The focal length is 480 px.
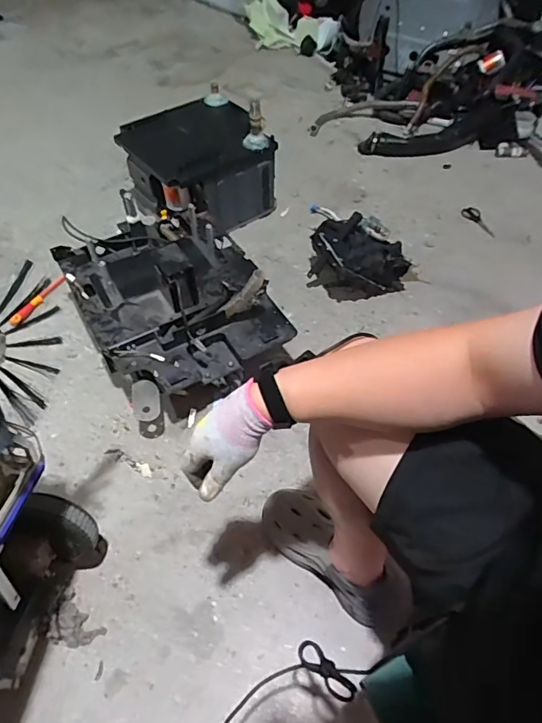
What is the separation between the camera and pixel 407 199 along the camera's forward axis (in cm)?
162.7

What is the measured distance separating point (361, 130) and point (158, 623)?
1.781 metres

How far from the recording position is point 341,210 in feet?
5.276

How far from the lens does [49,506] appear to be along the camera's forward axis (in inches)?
32.58

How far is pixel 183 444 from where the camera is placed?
1.099 metres

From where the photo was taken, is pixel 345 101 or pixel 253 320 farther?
pixel 345 101

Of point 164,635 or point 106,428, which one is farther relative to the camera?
point 106,428

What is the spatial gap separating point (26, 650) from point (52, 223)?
3.933 feet

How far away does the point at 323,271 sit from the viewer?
1.350m

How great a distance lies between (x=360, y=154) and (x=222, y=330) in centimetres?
102.5

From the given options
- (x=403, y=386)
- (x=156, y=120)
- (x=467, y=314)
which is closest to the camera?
(x=403, y=386)

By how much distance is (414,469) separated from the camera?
527mm

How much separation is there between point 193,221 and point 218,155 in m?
0.254

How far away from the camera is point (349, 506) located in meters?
0.712

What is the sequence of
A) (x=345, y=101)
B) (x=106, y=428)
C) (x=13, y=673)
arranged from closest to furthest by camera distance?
(x=13, y=673) → (x=106, y=428) → (x=345, y=101)

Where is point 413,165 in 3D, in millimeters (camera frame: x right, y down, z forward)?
(507, -694, 1719)

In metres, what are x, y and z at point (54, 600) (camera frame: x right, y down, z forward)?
(-0.383, 0.423, 0.859)

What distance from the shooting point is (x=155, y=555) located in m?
0.951

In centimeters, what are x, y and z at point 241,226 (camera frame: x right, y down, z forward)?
(-9.4, -42.5, 153.0)

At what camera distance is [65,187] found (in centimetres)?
162.3

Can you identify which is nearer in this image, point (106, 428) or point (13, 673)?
point (13, 673)

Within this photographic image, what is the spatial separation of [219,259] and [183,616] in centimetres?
78.6

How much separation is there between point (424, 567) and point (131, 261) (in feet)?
3.200
